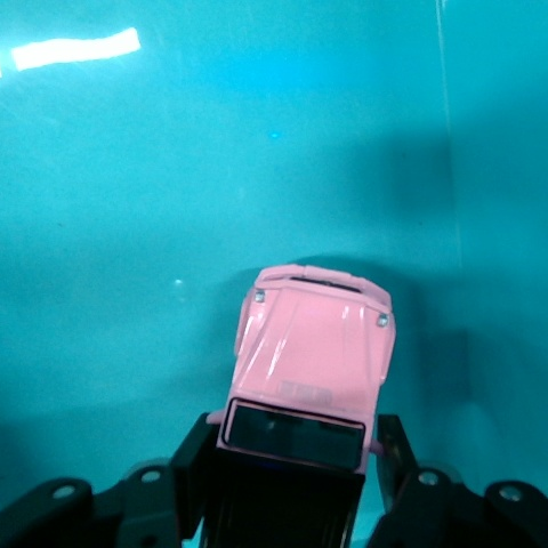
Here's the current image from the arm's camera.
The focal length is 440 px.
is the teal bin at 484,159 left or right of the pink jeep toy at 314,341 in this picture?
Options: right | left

right

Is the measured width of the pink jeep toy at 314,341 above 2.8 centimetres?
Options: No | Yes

Yes

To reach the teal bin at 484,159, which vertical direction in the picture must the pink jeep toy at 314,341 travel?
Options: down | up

up

